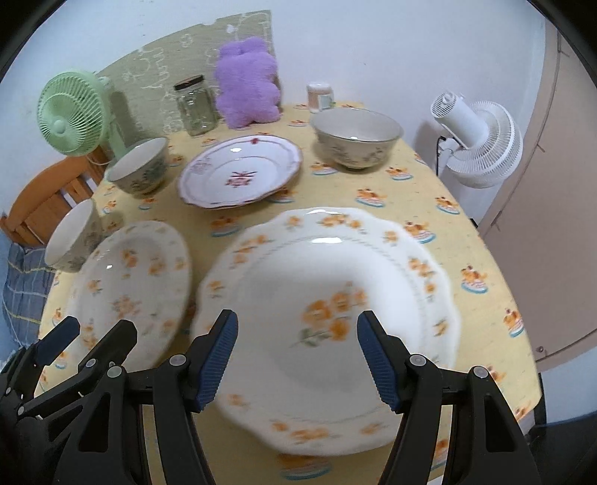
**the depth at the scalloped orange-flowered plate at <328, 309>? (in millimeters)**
It's about 194 millimeters away.

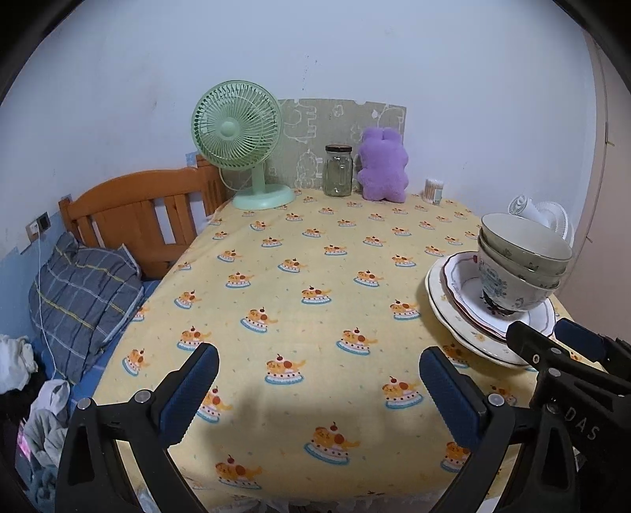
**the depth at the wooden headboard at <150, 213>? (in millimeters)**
It's about 720 millimeters away.

